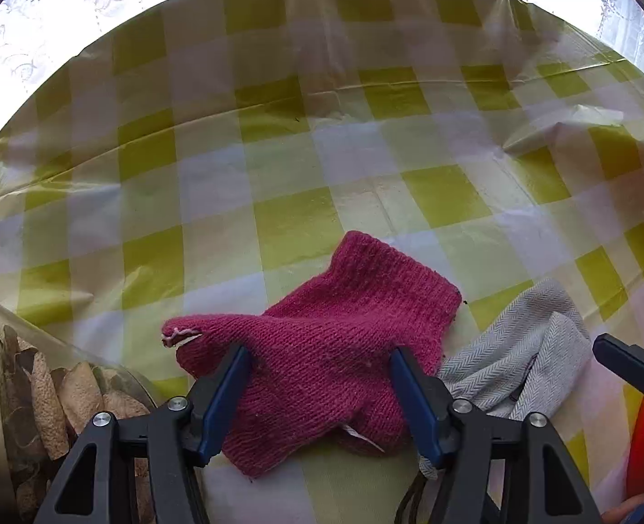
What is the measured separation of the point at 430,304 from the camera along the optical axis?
0.436 feet

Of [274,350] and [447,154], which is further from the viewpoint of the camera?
[447,154]

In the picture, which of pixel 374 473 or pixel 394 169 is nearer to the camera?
pixel 374 473

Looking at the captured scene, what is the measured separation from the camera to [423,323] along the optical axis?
128mm

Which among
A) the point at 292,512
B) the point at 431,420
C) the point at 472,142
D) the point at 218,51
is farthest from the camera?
the point at 472,142

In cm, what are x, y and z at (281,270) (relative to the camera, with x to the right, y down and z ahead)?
(-2.5, 0.5, 17.0)

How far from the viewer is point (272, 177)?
7.93 inches

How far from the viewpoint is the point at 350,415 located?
10.3cm

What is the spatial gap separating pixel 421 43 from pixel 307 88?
12.9 cm

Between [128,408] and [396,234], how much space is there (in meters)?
0.179

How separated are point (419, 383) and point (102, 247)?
0.238m

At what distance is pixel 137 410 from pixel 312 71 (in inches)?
10.53

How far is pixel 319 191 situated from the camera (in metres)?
0.197

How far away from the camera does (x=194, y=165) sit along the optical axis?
198 millimetres

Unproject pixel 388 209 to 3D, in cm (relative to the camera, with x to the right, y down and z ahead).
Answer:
(4.5, -3.6, 18.5)

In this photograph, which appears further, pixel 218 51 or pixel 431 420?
pixel 218 51

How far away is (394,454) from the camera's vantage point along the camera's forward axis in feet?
0.359

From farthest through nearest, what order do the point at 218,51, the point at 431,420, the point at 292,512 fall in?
the point at 218,51, the point at 292,512, the point at 431,420

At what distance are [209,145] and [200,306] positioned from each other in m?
0.130

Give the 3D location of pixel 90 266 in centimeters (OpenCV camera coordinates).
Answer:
(-18.9, 0.1, 17.1)

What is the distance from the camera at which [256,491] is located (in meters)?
0.104

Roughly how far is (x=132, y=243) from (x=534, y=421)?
0.258m

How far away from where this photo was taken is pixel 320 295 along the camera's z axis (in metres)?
0.144
